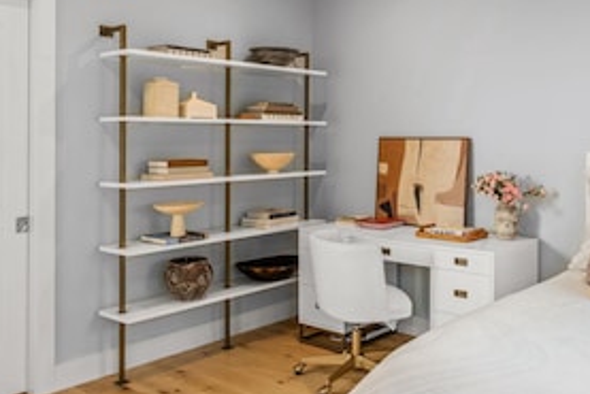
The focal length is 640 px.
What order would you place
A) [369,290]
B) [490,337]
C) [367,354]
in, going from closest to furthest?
[490,337], [369,290], [367,354]

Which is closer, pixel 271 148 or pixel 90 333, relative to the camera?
pixel 90 333

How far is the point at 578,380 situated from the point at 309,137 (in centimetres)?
350

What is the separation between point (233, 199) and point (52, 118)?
127 cm

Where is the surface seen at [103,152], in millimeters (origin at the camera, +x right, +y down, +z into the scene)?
(-1043, -265, 3844)

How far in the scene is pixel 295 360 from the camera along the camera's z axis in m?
3.97

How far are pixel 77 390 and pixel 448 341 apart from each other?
8.19 feet

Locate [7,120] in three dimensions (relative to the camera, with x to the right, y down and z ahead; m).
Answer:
(-1.43, -0.41, 3.56)

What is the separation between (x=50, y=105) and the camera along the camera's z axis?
3592 millimetres

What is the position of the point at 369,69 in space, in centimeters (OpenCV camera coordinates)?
(54, -91, 449)

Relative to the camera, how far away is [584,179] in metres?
3.36

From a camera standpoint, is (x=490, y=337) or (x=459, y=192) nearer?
(x=490, y=337)

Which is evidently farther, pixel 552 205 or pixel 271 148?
pixel 271 148

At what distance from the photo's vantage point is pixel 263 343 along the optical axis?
433cm

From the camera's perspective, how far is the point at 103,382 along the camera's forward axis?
3.84 metres

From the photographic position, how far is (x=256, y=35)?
14.8 feet

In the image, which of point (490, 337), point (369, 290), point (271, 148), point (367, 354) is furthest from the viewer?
point (271, 148)

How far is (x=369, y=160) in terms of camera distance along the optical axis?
14.9 feet

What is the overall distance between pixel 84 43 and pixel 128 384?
1.87 m

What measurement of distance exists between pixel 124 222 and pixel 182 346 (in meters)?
0.97

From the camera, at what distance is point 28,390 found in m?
3.73

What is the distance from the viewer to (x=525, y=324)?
6.50 ft

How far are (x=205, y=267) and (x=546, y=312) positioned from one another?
2.31 metres
